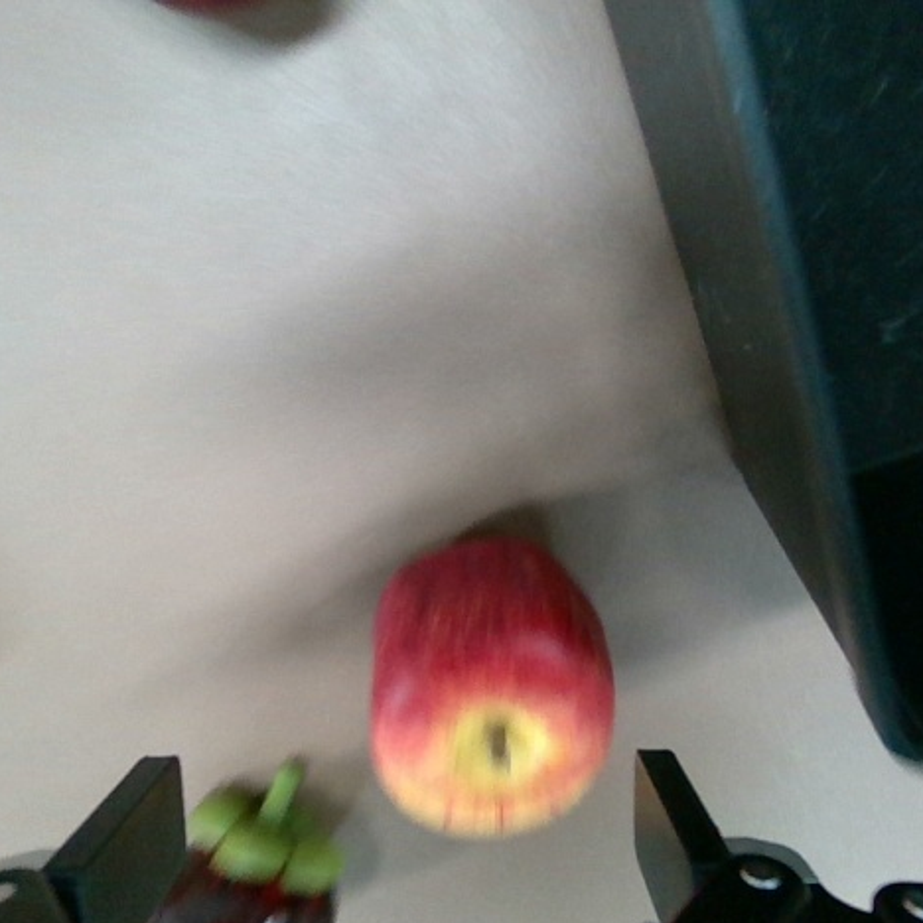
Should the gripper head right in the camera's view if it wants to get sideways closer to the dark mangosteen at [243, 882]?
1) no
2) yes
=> 1
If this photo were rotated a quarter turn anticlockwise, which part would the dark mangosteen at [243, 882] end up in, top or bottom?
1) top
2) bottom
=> 2
